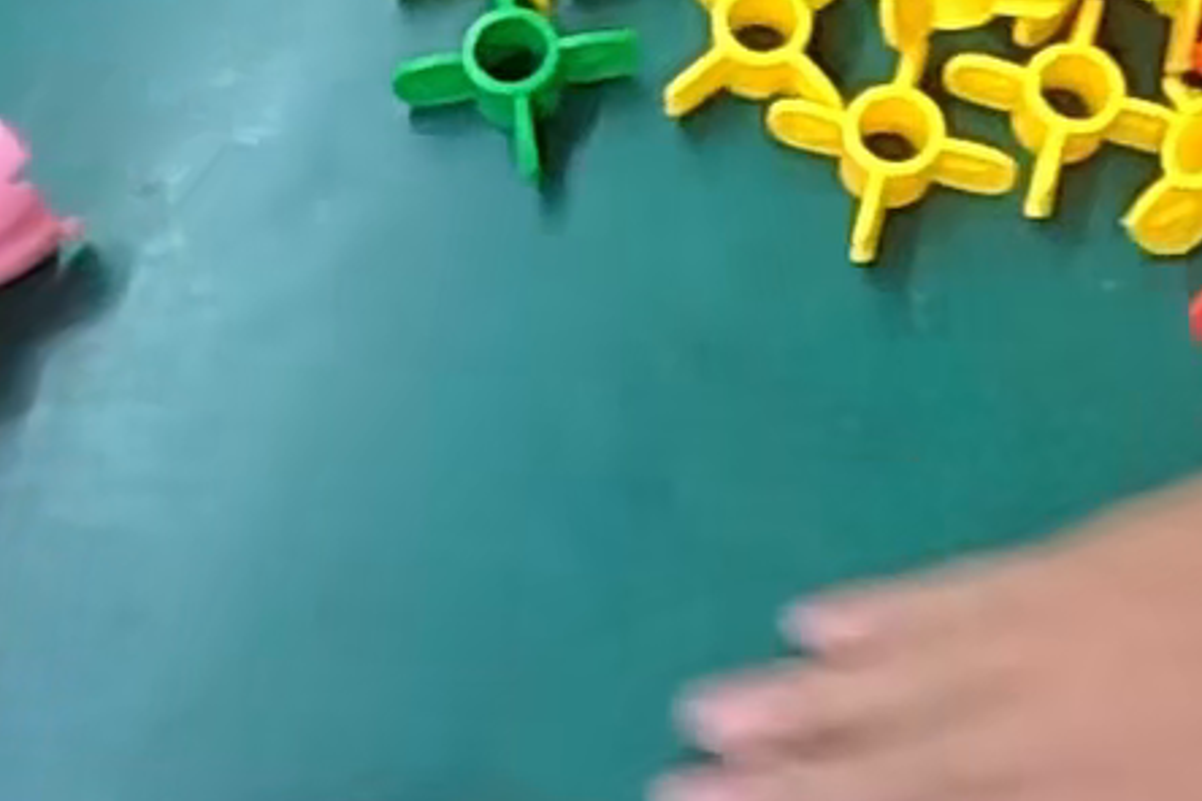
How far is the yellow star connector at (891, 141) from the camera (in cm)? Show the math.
Opposite edges: (849, 258), (1017, 168)
Real span: about 4.6 cm
Apparent span = sqrt((1017 - 849)^2 + (258 - 168)^2) = 191 px
Focal length: about 1860 px
Distance = focal length * real span / apparent span = 1860 * 4.6 / 191 = 44.8 cm
